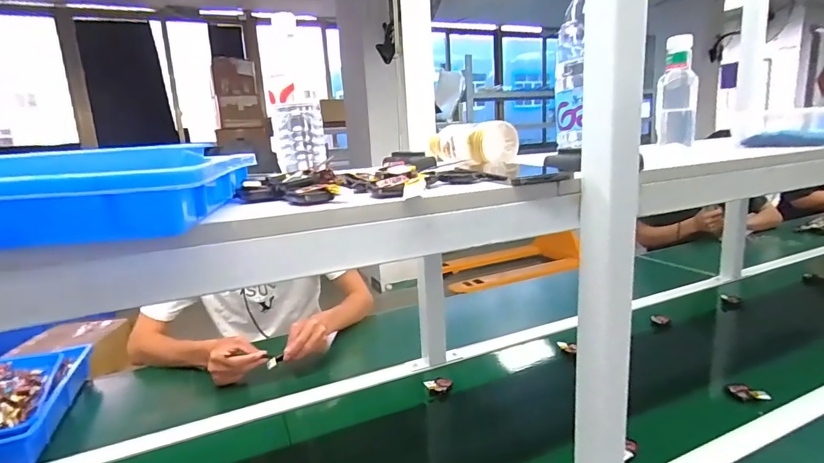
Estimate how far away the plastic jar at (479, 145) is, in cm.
73.8
